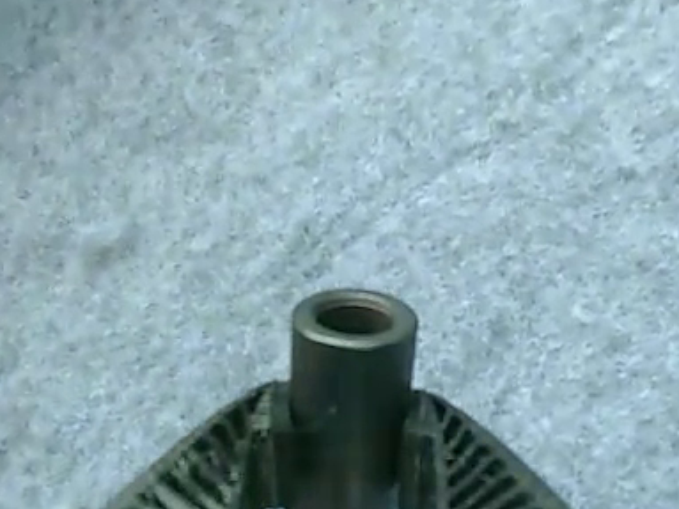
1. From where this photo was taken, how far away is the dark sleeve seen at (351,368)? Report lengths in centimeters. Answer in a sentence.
I'd estimate 11.0 centimetres.
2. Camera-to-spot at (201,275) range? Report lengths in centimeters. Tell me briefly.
20.1 centimetres, roughly.
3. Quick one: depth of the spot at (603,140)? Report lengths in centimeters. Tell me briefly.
17.8 centimetres from the camera.
